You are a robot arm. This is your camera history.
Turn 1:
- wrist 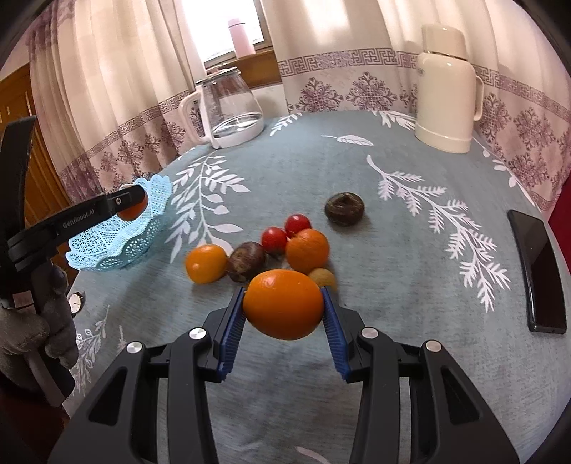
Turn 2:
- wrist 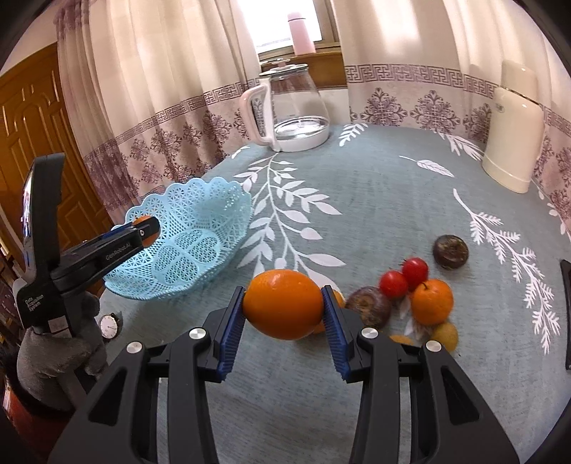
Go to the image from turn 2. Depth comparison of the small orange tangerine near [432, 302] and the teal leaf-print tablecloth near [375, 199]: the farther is the teal leaf-print tablecloth.
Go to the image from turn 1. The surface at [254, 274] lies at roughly 19 cm from the camera.
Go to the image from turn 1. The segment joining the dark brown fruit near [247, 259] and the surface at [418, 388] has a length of 17 cm.
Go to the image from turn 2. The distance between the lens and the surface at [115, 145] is 100 cm.
